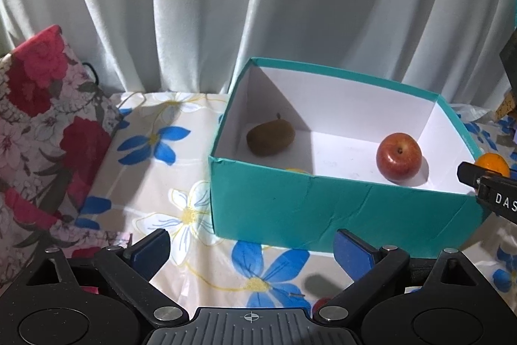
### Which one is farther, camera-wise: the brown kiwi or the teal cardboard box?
the brown kiwi

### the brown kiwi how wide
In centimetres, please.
4.4 centimeters

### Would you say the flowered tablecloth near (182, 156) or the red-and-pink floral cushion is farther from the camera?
the flowered tablecloth

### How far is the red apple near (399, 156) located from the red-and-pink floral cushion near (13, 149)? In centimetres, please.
45.6 centimeters

